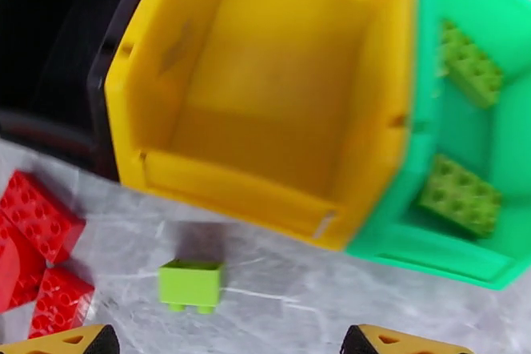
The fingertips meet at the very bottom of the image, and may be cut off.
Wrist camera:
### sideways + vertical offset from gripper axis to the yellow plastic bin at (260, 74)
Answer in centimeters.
right: 1.8 cm, up: 4.9 cm

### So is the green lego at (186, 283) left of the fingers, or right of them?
left

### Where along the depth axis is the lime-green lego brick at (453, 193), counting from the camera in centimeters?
16.1 cm

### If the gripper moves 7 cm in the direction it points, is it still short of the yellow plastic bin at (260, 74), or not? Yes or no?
yes

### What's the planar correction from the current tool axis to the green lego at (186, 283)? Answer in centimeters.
left: 2.3 cm, down: 3.9 cm

